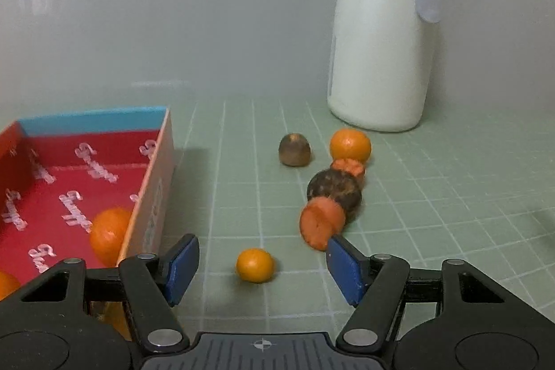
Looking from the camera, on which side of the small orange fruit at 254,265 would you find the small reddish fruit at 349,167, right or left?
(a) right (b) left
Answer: (a) right
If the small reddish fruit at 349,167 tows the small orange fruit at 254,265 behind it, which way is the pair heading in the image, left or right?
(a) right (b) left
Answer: (a) right
